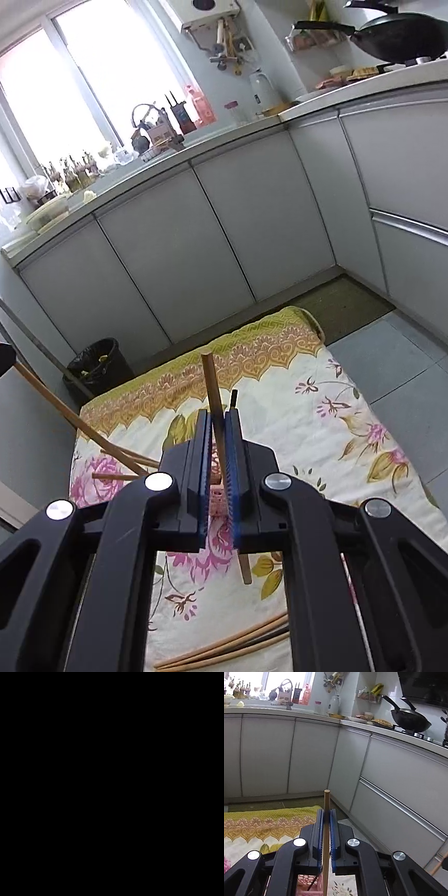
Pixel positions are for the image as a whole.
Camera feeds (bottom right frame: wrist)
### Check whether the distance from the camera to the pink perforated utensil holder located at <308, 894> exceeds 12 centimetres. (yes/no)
Yes.

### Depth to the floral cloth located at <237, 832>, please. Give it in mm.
Roughly 446 millimetres.

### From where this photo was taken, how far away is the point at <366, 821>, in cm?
I'd say 103.3 centimetres.

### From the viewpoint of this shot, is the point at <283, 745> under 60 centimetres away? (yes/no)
No.

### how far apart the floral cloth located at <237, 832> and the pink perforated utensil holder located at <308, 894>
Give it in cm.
My estimate is 36.5 centimetres.

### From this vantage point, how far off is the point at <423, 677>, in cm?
Depth: 82.1 centimetres.

